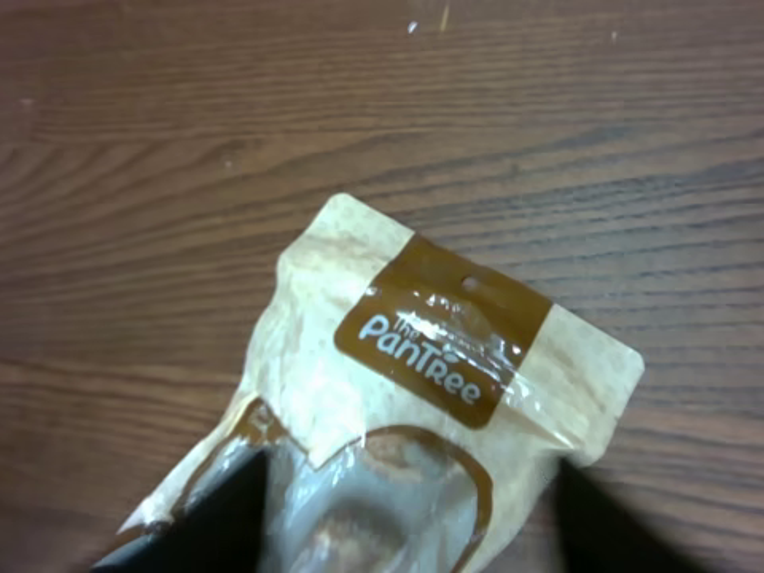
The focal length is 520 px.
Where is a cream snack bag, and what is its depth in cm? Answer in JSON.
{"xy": [428, 379], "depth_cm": 20.1}
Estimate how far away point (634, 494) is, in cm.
20.2
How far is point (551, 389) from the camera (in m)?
0.20
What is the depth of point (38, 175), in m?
0.29
